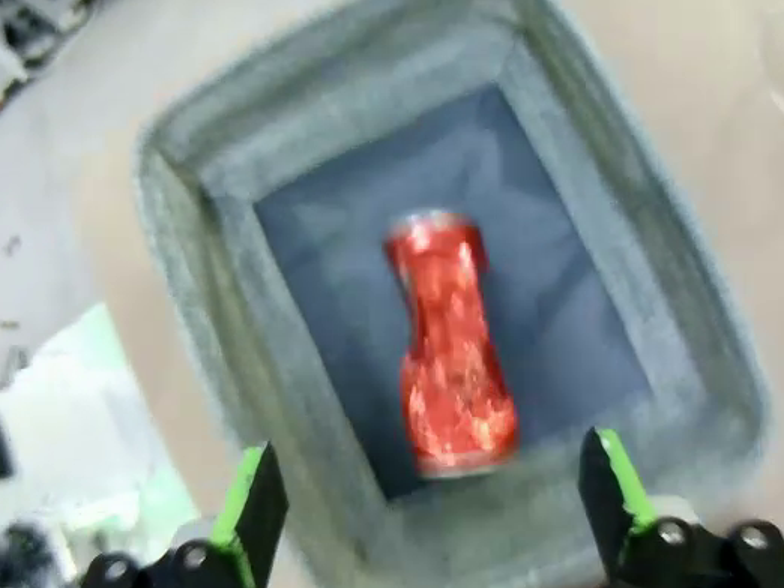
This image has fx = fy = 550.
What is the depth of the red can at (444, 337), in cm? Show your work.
Physical size ≈ 12.3 cm
Edges: (422, 215), (470, 473)
Apparent size = sqrt((470 - 422)^2 + (473 - 215)^2) = 262 px
Distance = focal length * physical size / apparent size = 550 * 12.3 / 262 = 25.8 cm
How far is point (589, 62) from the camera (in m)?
0.211
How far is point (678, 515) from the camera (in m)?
0.098
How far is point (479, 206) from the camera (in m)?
0.296
